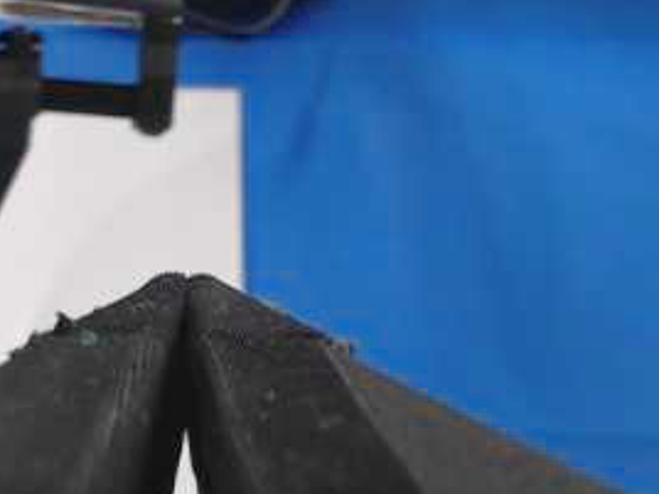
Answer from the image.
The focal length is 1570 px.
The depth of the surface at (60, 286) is 22 inches.
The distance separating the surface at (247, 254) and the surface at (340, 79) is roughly 5 inches.
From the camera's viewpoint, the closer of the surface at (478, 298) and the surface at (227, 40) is the surface at (478, 298).
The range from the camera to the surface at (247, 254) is 23 inches.
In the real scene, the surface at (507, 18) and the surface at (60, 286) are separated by 11 inches, point to point.
